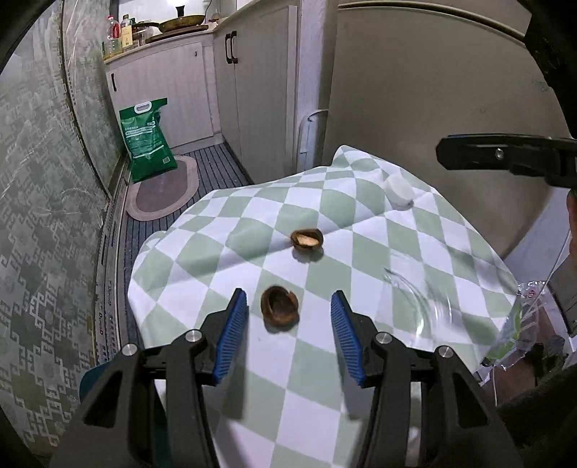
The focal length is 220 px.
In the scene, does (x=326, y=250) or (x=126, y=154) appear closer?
(x=326, y=250)

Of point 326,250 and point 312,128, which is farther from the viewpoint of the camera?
point 312,128

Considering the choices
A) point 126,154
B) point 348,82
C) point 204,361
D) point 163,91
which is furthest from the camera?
point 126,154

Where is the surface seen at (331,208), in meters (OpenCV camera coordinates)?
(0.034, -0.023, 0.166)

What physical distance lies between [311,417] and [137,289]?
0.422 ft

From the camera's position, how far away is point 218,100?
1.02 m

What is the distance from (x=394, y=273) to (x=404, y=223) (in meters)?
0.05

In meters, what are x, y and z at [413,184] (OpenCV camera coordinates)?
(0.131, -0.056, 0.197)

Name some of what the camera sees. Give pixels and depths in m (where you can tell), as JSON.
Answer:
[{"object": "clear bag", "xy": [519, 331]}, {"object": "green sack", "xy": [148, 140], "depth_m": 0.901}, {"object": "refrigerator", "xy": [433, 108], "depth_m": 0.202}, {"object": "oval mat", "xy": [162, 191], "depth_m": 0.926}, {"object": "teal bin", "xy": [90, 378]}, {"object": "white bottle cap", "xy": [399, 191], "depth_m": 0.177}]

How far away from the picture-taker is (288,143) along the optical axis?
47.6 centimetres

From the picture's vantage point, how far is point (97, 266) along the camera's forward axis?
48.6 centimetres

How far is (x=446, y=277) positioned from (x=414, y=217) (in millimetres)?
60

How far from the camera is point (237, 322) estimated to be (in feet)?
0.33

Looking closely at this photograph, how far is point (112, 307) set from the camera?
48.3 cm

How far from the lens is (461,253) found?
146 mm

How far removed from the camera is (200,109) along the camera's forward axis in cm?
102.9

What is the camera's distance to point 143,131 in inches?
34.26

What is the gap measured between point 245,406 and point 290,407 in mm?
22
